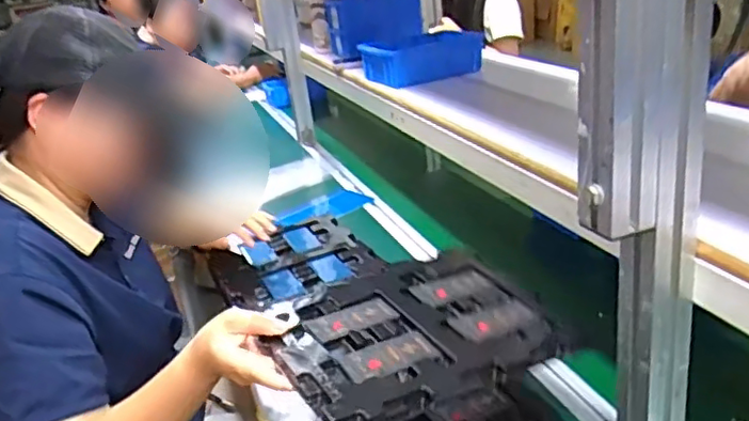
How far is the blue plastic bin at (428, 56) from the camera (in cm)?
116.1
